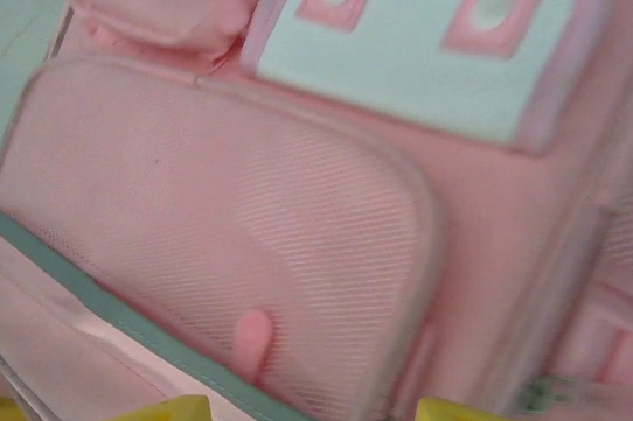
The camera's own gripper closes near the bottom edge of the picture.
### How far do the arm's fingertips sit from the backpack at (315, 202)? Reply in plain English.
About 3.3 inches straight-line.

